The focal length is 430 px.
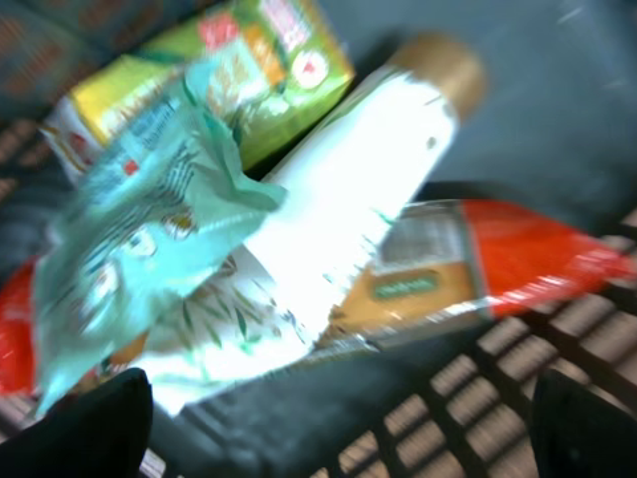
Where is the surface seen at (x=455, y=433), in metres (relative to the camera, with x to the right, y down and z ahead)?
(0.072, 0.102, 0.221)

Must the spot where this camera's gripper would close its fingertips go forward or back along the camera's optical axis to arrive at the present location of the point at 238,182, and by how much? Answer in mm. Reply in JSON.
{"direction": "forward", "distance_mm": 51}

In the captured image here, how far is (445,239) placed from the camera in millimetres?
211

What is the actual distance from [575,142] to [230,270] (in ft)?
0.692

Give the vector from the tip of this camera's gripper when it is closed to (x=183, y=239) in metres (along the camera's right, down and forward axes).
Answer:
(-0.047, -0.034, 0.048)

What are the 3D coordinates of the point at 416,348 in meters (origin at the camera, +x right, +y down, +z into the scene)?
(0.061, 0.069, 0.268)

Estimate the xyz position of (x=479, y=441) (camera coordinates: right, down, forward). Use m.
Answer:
(0.080, 0.100, 0.208)

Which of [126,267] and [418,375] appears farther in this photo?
[418,375]

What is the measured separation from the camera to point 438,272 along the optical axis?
207 mm

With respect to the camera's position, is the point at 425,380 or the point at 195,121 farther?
the point at 425,380

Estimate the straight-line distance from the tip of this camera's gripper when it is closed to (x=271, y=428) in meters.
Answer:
0.207

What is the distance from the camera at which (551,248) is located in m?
0.205

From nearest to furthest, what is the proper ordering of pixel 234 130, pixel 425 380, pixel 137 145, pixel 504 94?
pixel 137 145
pixel 234 130
pixel 504 94
pixel 425 380

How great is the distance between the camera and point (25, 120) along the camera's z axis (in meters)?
0.178

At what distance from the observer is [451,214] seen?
0.722ft

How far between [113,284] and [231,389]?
0.482 feet

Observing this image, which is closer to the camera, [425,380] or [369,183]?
[369,183]

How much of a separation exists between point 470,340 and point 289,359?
128mm

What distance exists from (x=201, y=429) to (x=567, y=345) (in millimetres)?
222

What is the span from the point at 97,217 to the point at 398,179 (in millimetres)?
122

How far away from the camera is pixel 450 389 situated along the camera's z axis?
0.244 meters

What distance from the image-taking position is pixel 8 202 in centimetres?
22.2

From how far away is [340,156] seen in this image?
18.6 cm

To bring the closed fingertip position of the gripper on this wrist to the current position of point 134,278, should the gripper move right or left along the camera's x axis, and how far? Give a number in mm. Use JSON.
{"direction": "left", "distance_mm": 65}

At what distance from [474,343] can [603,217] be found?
0.108 metres

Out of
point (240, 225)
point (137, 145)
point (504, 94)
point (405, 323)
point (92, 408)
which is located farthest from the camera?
point (504, 94)

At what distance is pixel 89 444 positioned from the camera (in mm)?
75
